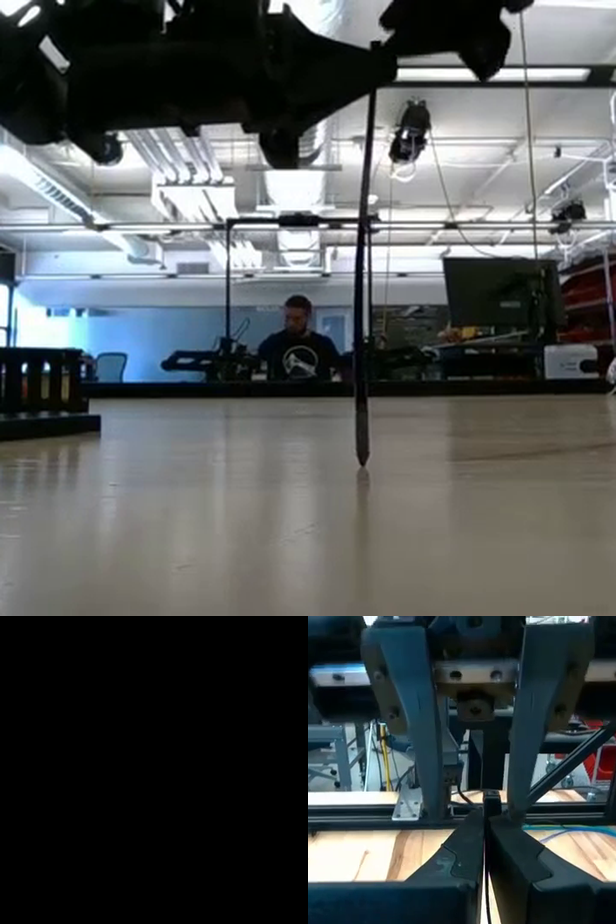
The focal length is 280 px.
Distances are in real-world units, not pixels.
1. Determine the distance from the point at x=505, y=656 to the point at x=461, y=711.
~0.036m.
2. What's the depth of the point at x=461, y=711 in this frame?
~0.152m.
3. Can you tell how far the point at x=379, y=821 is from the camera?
~0.523m.
